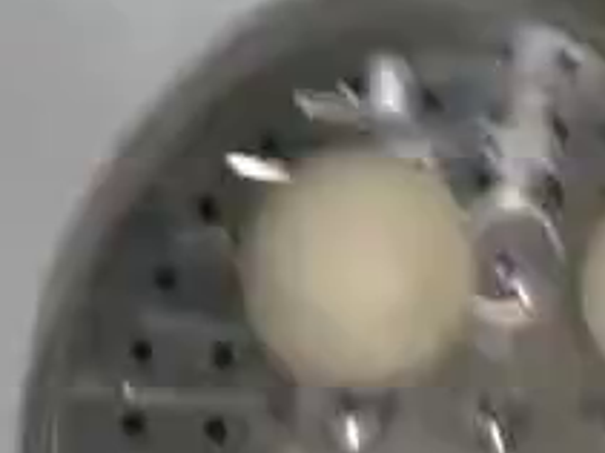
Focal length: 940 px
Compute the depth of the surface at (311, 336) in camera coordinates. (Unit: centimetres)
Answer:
27.0 centimetres.
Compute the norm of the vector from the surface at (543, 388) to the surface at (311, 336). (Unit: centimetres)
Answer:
10.5 centimetres.
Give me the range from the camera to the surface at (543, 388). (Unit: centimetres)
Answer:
32.7 centimetres.
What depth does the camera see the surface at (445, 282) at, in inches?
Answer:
10.9 inches.
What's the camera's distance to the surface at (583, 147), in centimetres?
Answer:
33.1 centimetres.
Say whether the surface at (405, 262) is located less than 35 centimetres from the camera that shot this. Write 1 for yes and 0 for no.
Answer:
1
